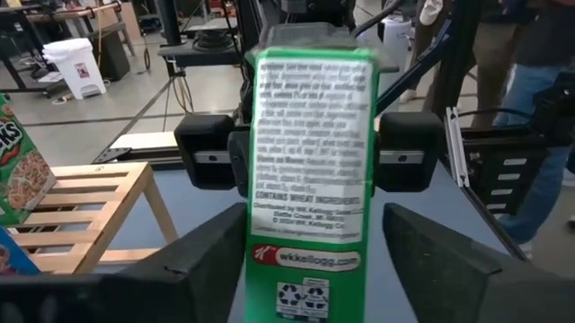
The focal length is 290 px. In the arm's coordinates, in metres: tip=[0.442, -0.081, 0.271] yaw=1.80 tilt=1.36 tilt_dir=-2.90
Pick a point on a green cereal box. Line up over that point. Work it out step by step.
Green cereal box: pixel (27, 176)
Going straight down, the gripper lands: below the picture
Offset right in the picture ≈ -0.275 m
Offset up in the picture ≈ 0.151 m
Picture right, in the arm's axes = (cos(yaw), sin(yaw)) = (cos(1.80), sin(1.80)) = (-0.227, 0.974)
Picture up, in the arm's axes = (-sin(yaw), cos(yaw)) = (-0.974, -0.227)
Move = offset right * picture right + offset up * picture up = -0.275 * (-0.227, 0.974) + 0.151 * (-0.974, -0.227) = (-0.085, -0.302) m
Target = tip + move = (0.442, -0.081) + (-0.085, -0.302) = (0.357, -0.383) m
Distance to move = sqrt((-0.085)^2 + (-0.302)^2) = 0.314 m
Lined up before the move (within 0.02 m)? 0.314 >= 0.02, so no
